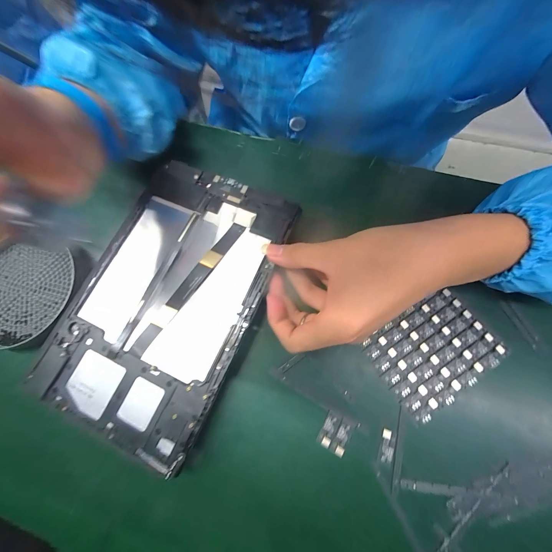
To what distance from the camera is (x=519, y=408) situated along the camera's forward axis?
19.3cm

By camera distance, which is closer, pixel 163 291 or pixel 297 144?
pixel 163 291

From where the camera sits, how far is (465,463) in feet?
0.618

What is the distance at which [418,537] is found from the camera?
17.7 cm

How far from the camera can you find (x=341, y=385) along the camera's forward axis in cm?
21.0

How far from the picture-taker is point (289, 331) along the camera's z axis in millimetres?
187

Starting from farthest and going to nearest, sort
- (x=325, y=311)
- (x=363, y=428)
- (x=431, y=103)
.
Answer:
(x=431, y=103) → (x=363, y=428) → (x=325, y=311)

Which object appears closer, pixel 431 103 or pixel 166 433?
pixel 166 433

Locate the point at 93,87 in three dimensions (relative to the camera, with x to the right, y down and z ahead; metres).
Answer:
(-0.140, -0.144, 0.183)

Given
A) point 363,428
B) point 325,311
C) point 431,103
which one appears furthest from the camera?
point 431,103

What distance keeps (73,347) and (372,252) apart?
25.7 centimetres

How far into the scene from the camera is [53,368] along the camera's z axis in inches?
7.91

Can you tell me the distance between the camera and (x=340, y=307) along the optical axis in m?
0.169

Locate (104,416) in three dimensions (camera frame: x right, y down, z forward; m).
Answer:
(-0.137, 0.112, 0.191)

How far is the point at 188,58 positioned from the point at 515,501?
518mm

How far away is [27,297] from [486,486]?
0.437 metres

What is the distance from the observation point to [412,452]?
19.2 centimetres

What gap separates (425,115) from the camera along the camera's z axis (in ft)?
0.807

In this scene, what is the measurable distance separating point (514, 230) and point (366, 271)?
0.093m

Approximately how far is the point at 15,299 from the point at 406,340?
0.380 metres

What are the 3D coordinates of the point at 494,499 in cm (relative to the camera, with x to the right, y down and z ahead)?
(16.5, 16.9, 18.0)

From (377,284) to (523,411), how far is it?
169 mm
